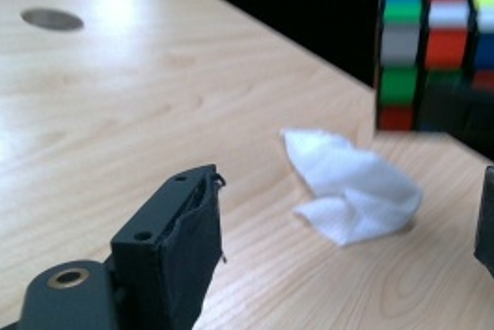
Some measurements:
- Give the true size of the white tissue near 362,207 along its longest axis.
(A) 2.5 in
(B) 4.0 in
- (B) 4.0 in
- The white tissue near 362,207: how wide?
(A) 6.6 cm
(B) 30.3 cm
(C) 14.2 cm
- (A) 6.6 cm
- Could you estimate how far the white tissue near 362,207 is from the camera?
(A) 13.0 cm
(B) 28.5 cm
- (B) 28.5 cm
